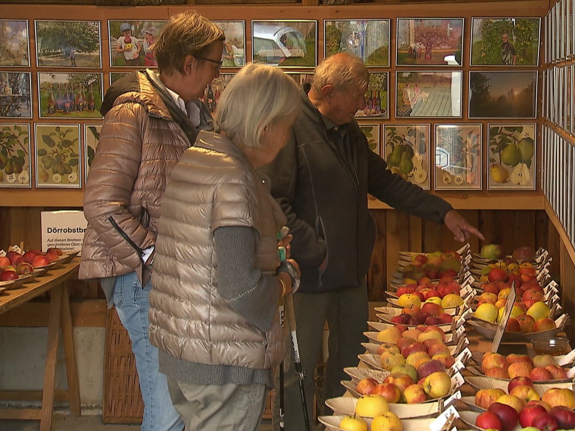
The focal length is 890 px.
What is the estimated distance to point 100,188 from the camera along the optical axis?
3.18 metres

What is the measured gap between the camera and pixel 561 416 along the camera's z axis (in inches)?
88.1

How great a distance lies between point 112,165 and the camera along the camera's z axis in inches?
126

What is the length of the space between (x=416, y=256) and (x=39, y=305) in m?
2.36

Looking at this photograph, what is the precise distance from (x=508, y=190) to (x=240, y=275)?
9.48 ft

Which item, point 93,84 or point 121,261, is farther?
point 93,84

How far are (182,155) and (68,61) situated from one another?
9.23ft

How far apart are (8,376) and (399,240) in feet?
8.55

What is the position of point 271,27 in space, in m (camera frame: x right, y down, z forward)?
(-0.09, -1.09, 5.19)

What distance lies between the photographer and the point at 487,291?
12.7 ft

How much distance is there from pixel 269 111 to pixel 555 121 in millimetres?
1797

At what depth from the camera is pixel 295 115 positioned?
2.73 meters

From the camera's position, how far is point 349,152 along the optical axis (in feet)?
13.4

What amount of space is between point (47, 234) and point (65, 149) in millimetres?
533

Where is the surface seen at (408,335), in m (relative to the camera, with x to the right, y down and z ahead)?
(0.44, 0.44, 3.24)

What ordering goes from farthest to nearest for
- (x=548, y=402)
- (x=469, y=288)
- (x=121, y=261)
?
1. (x=469, y=288)
2. (x=121, y=261)
3. (x=548, y=402)

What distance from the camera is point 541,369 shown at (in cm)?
265

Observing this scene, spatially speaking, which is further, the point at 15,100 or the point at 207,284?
the point at 15,100

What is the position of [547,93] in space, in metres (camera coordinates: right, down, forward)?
(1.33, -0.63, 4.53)

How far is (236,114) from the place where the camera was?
2645 millimetres

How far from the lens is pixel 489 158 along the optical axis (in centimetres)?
508

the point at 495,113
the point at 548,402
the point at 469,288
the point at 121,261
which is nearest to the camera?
the point at 548,402

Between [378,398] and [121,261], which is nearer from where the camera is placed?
[378,398]
